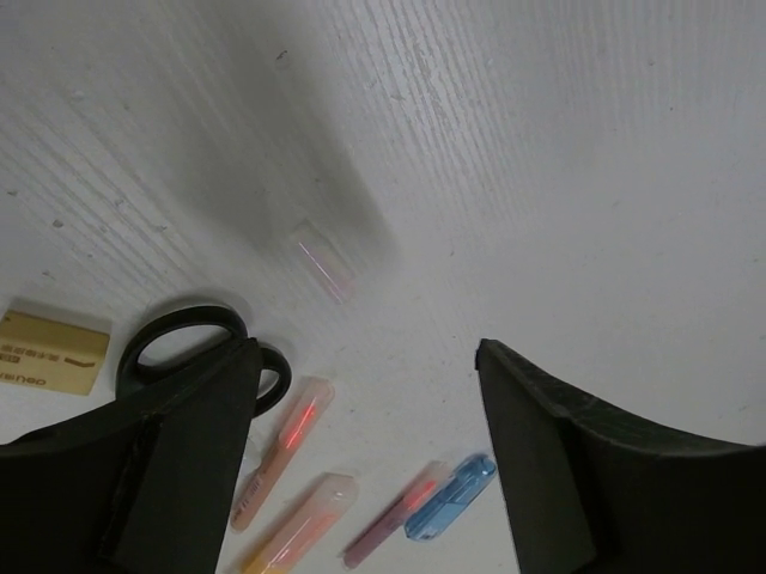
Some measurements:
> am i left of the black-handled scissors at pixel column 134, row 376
no
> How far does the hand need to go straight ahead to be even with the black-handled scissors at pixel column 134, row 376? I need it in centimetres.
0.6 centimetres
